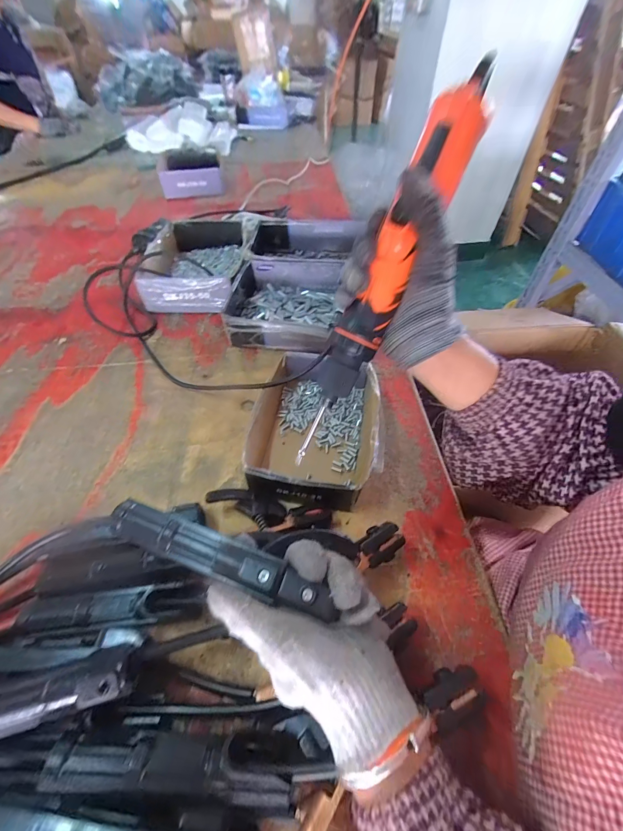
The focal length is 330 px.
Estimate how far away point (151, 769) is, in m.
0.200
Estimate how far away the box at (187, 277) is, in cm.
66.5
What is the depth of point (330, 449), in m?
0.381
